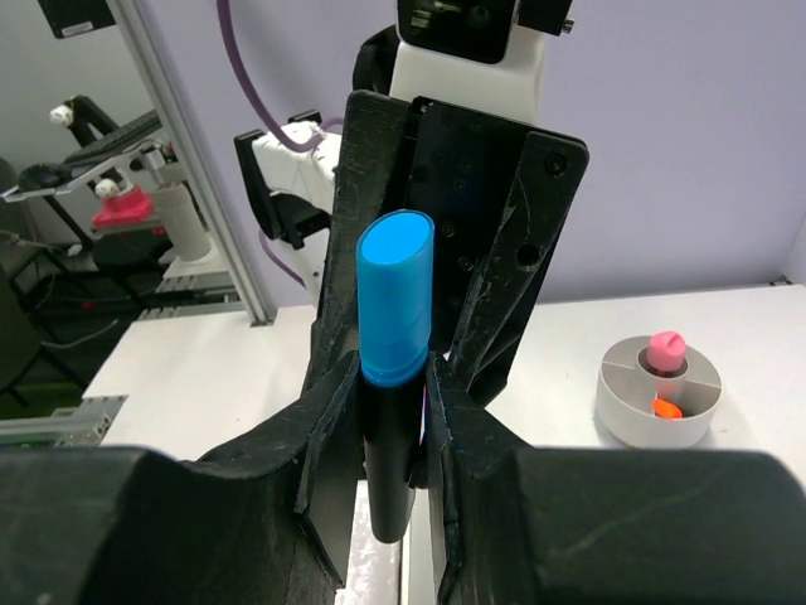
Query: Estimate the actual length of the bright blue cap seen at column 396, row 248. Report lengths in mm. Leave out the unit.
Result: 43
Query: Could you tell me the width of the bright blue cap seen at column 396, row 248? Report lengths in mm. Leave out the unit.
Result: 17
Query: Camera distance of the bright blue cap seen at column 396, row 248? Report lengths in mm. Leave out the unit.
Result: 107
